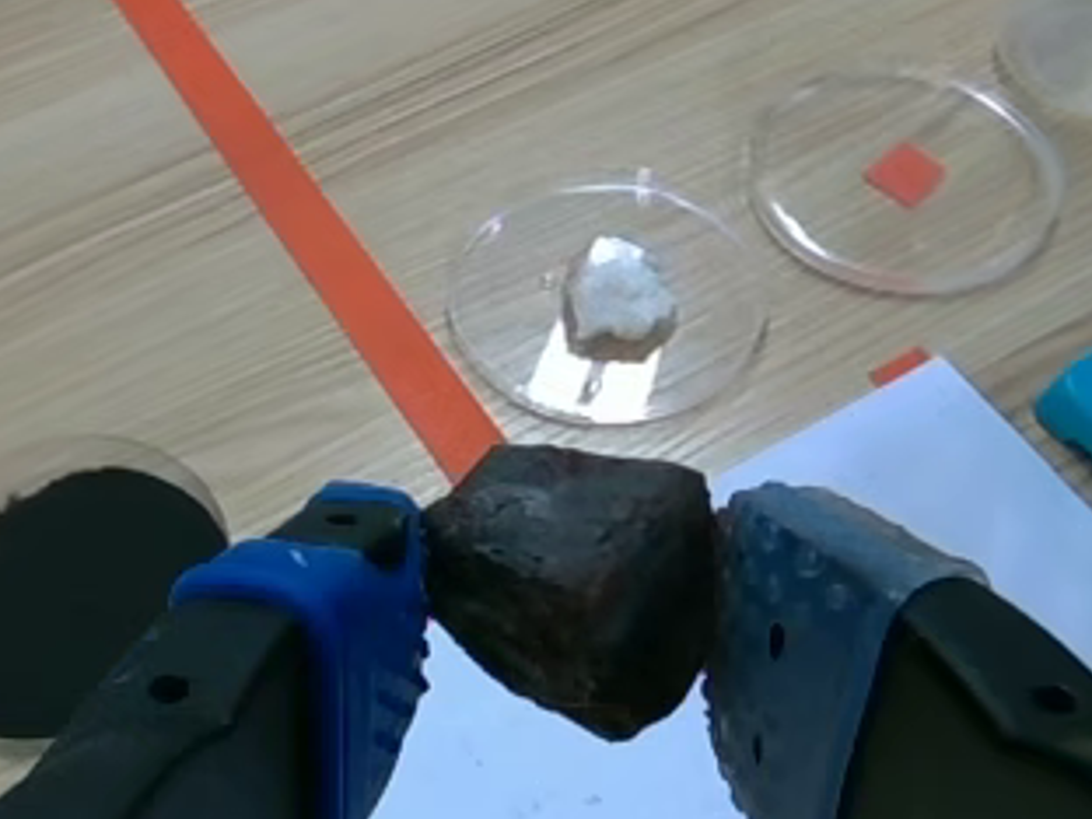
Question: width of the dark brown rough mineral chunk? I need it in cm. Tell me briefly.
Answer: Around 2.9 centimeters across.

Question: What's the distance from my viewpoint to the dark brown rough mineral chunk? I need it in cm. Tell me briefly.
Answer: Approximately 13.0 centimeters.

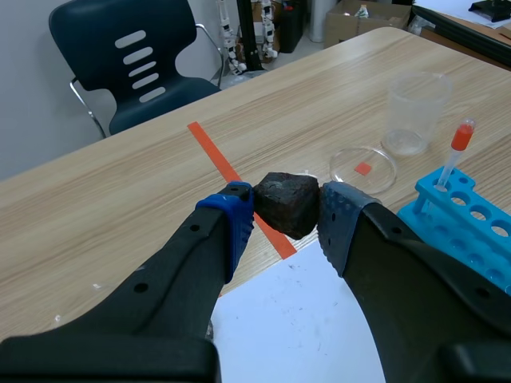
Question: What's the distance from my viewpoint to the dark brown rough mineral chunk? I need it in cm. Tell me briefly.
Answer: Approximately 13.1 centimeters.

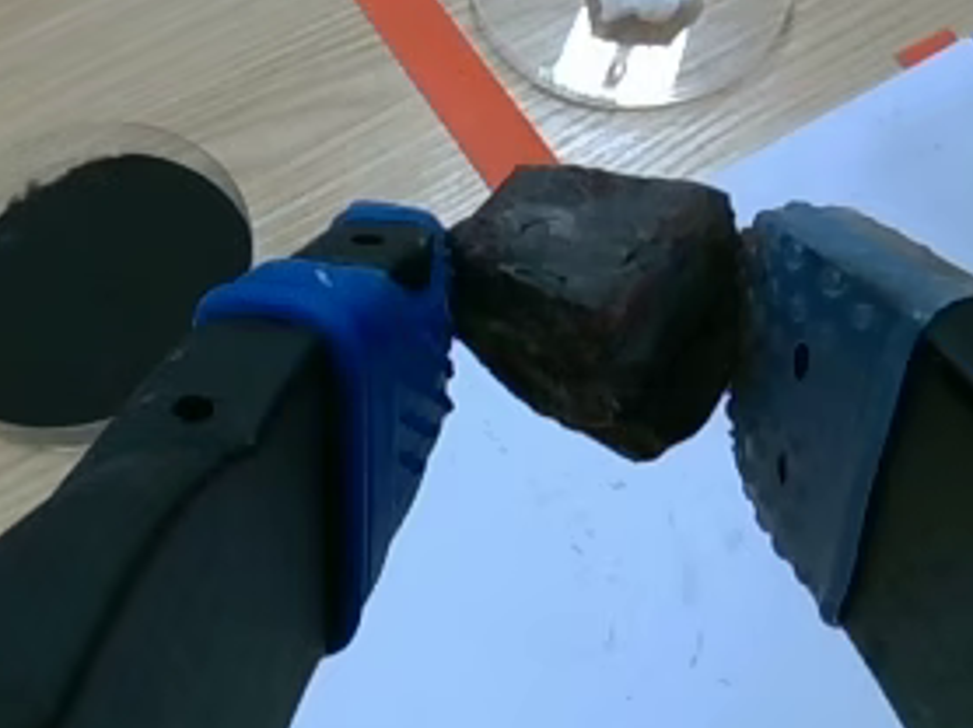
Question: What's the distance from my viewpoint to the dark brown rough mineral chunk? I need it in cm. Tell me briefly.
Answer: Approximately 13.0 centimeters.

